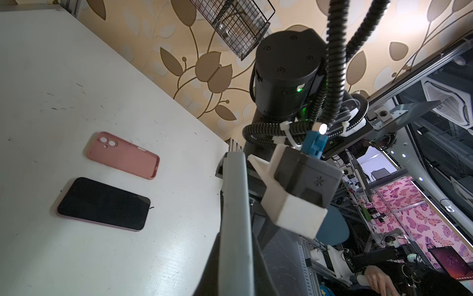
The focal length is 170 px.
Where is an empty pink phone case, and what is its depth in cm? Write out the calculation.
Location: (125, 156)
Endpoints: (117, 169), (127, 141)
Size in pixels = sqrt((127 - 117)^2 + (169 - 141)^2) = 30 px
True size ≈ 7.6 cm
Depth = focal length * true size / size in pixels = 170 * 7.6 / 30 = 43.1 cm
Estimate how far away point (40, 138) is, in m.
0.318
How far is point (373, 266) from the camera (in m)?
0.821
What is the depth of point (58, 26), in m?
0.469
